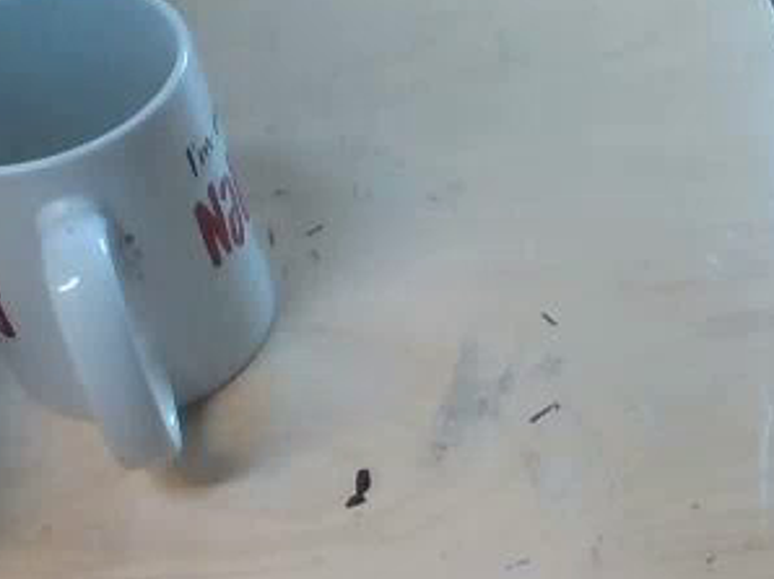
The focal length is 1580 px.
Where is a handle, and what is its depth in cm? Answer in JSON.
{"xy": [115, 364], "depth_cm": 38.8}
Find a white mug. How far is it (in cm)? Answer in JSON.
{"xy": [92, 299], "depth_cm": 38.1}
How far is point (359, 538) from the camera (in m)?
0.422
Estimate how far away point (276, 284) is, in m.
0.491
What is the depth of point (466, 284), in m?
0.483
